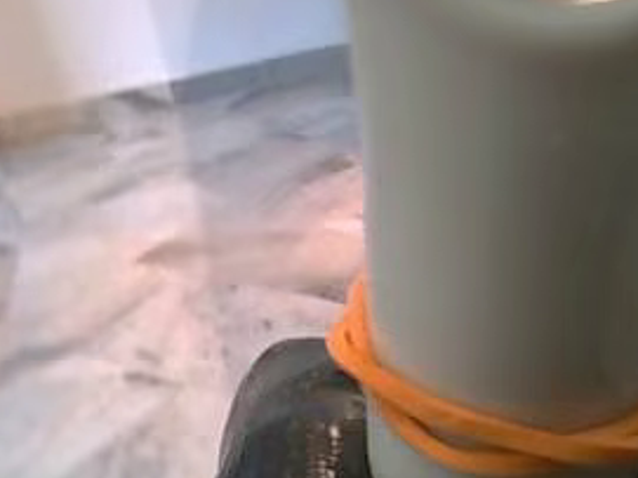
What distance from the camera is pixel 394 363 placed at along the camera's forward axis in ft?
0.203

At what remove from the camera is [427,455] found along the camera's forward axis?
0.202ft

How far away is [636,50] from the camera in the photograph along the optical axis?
76 millimetres

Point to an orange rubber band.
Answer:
(507, 429)

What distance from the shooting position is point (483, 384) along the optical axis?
0.058 meters

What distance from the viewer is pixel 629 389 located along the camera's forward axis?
0.061m

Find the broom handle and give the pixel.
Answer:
(507,300)

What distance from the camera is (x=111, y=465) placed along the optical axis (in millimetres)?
1375

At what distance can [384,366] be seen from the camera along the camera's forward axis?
2.48 inches
